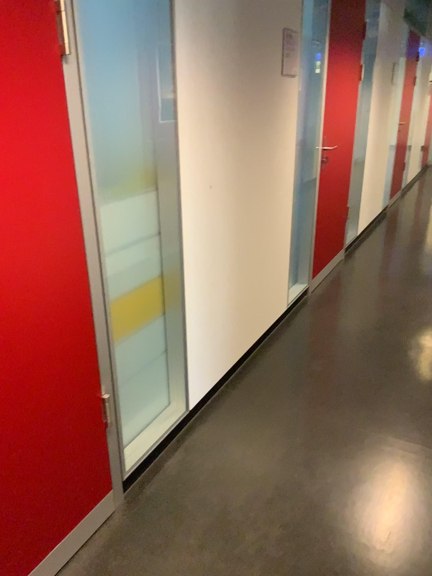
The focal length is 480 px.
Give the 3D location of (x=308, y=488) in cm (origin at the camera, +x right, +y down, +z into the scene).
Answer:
(35, 78, 181)

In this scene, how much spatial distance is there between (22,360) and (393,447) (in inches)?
61.0

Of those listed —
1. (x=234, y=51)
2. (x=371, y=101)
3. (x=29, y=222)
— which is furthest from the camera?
(x=371, y=101)

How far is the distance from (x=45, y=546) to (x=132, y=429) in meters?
0.55

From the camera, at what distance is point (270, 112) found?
2379mm

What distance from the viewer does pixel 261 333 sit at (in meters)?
2.81

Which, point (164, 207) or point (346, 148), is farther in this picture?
point (346, 148)

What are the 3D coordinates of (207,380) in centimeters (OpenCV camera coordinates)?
(-4, 47, 230)

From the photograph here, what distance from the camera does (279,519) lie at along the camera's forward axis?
169cm

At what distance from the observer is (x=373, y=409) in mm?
2260

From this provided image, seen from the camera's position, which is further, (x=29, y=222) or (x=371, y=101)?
(x=371, y=101)

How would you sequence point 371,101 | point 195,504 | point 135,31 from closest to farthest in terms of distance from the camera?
point 135,31
point 195,504
point 371,101

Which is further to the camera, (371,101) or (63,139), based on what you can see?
(371,101)

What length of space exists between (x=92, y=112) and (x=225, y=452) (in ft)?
4.64

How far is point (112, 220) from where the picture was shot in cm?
164

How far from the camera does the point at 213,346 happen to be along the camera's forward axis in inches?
90.1

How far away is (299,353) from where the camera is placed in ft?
9.18

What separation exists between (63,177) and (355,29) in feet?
10.5

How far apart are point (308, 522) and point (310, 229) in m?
2.09

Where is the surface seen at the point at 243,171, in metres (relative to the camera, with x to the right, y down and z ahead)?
(0.13, -0.52, 2.23)

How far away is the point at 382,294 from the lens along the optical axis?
3.55 metres

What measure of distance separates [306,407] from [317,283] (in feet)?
5.32

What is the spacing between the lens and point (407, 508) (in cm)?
172
